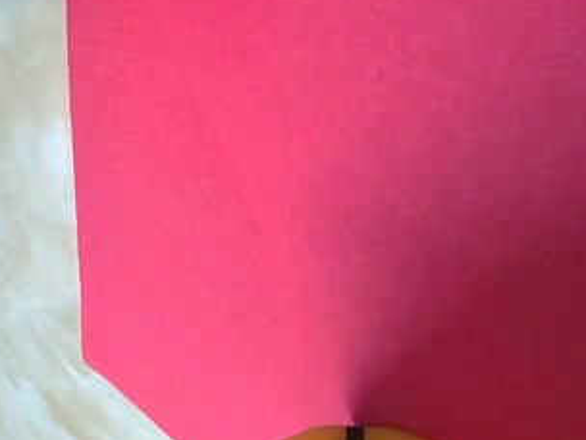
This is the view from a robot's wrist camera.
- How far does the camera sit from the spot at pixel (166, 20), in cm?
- 9.6 cm
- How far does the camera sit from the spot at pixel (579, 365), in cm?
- 6.9 cm
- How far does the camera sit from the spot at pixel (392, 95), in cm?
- 7.4 cm
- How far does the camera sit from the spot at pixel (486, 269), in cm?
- 7.3 cm
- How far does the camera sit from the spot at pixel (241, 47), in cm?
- 8.7 cm
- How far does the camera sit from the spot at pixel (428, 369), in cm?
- 8.2 cm
